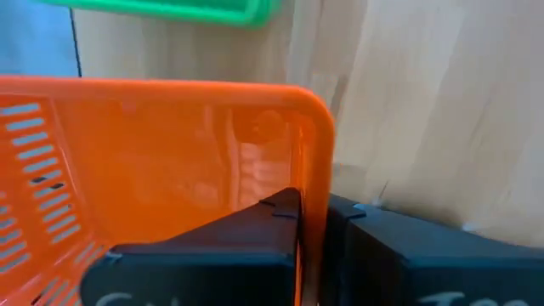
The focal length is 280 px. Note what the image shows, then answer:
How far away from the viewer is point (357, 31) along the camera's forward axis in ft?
0.998

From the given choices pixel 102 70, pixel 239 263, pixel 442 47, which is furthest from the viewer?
pixel 102 70

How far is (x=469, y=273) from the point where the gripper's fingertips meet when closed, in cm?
7.7

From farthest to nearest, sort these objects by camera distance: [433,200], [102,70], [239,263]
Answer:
[102,70]
[433,200]
[239,263]

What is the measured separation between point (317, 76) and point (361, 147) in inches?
4.05

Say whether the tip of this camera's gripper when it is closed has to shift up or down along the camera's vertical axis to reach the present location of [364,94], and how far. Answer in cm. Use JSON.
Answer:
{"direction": "up", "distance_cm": 9.1}

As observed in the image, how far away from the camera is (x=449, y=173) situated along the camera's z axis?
12.48 inches

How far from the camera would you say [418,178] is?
0.329 meters

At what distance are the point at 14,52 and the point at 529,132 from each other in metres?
2.168

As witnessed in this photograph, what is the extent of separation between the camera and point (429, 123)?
12.14 inches

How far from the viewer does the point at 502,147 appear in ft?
0.958

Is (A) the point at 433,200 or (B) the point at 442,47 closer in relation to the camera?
(B) the point at 442,47

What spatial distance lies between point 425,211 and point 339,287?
0.327m

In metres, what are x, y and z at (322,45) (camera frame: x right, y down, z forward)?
(0.057, -0.129, 0.319)

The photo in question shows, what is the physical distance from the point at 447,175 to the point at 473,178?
0.086 feet

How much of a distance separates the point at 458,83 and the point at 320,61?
14.9cm

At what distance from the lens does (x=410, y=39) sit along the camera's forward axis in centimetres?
29.1

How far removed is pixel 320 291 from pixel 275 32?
315mm

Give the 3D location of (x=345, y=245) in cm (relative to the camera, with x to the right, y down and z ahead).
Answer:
(1.7, 2.1, 6.5)

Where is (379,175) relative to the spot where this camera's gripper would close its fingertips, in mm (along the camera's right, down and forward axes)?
(122, 5, 233)

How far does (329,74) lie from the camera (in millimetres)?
327

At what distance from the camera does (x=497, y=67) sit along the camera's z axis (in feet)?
0.898

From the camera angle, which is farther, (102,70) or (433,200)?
(102,70)

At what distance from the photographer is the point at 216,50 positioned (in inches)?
14.22

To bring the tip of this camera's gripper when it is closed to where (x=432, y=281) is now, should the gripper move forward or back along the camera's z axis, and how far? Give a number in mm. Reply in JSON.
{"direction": "back", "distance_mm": 75}

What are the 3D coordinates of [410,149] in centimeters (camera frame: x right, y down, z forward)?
(16.0, -0.8, 32.3)
